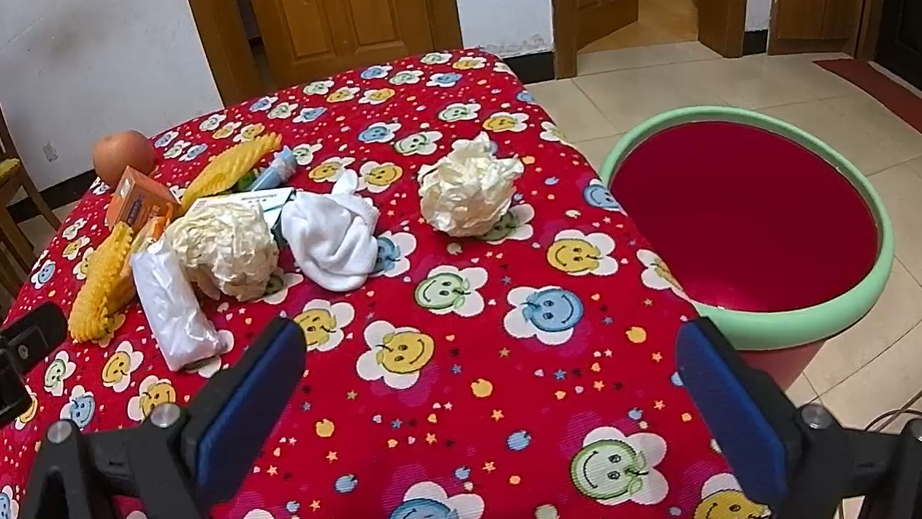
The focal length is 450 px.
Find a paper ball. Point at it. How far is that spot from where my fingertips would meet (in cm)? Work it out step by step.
Where the fingertips would meet: pixel (492, 317), depth ≈ 12.9 cm
Paper ball: pixel (470, 187), depth ≈ 24.1 cm
Ahead = object depth - fingertip depth = 24.1 - 12.9 = 11.2 cm
Right of the fingertips ≈ -1.1 cm
Down from the fingertips ≈ -4.0 cm
Distance = sqrt(ahead^2 + right^2 + down^2) = sqrt(11.2^2 + (-1.1)^2 + (-4.0)^2) = 11.9 cm
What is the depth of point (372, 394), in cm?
18.3
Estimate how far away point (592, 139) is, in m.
1.396
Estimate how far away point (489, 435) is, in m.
0.163
